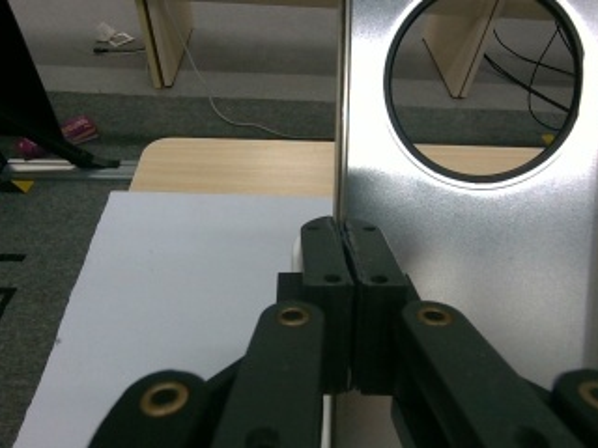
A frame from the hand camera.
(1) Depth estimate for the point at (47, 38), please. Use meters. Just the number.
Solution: 1.867
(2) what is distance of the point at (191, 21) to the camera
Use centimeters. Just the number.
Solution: 200.2
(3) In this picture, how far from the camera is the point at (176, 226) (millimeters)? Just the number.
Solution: 301
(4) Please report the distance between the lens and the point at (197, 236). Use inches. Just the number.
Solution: 11.6
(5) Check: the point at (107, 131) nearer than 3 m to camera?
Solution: Yes.
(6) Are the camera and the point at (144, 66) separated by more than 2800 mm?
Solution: No.
